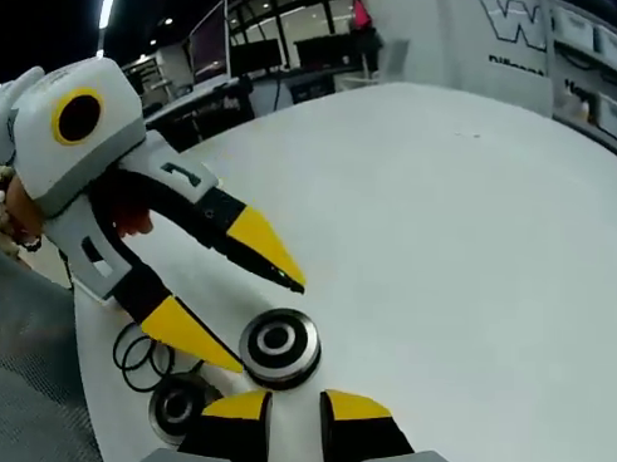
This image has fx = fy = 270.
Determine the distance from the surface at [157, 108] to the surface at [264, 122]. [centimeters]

Around 43.2 cm.

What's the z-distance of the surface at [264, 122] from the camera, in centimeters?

56.4 cm or so.

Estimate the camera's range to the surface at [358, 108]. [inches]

21.9 in.

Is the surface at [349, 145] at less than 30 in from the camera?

Yes.

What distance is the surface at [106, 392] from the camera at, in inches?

Close to 4.7 in.

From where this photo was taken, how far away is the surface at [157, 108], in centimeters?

Close to 69.5 cm.

